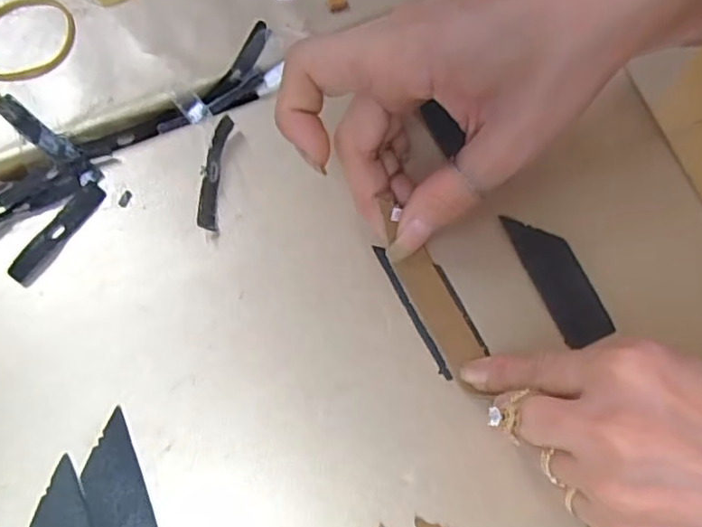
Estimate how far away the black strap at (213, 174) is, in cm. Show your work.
Endpoints: (223, 116), (205, 231)
Real size ≈ 5.1 cm
Apparent size = √((223 − 205)² + (231 − 116)²) = 116 px
Focal length ≈ 610 px
Depth = focal length × real size ÷ apparent size = 610 × 5.1 ÷ 116 = 26.8 cm
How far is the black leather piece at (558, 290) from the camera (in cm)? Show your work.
Endpoints: (509, 217), (580, 349)
Real size ≈ 6.5 cm
Apparent size = √((580 − 509)² + (349 − 217)²) = 150 px
Depth = focal length × real size ÷ apparent size = 610 × 6.5 ÷ 150 = 26.4 cm
